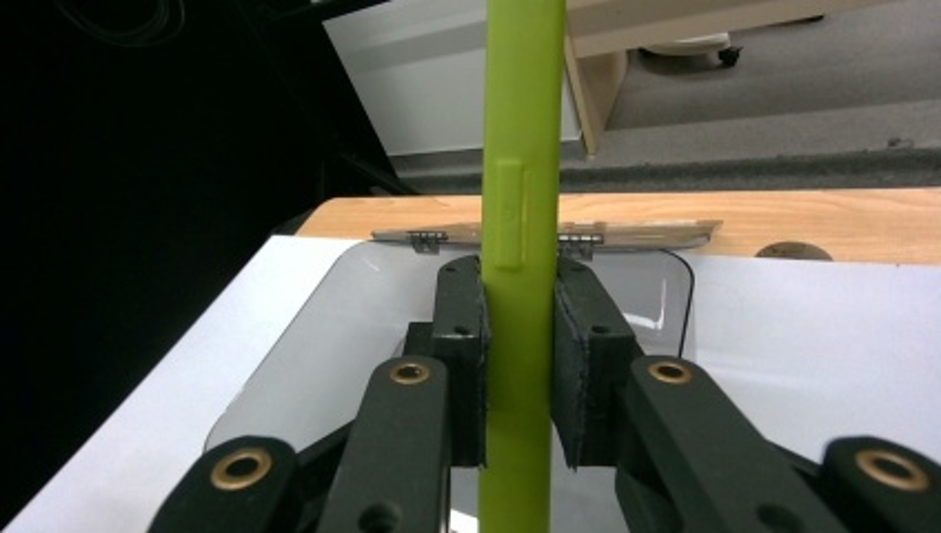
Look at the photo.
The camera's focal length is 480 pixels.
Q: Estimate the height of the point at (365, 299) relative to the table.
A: 0.057 m
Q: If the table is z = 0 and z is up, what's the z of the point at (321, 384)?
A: 0.048 m
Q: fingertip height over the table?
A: 0.199 m
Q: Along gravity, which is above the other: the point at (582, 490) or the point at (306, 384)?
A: The point at (306, 384)
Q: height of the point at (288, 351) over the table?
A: 0.087 m
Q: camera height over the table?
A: 0.281 m
